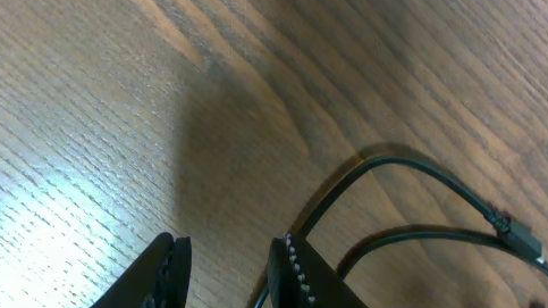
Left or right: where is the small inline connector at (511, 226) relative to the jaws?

Right!

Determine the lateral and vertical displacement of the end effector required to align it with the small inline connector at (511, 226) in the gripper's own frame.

Move 144 millimetres right and 57 millimetres down.

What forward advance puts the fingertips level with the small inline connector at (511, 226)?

Looks like 75 millimetres.

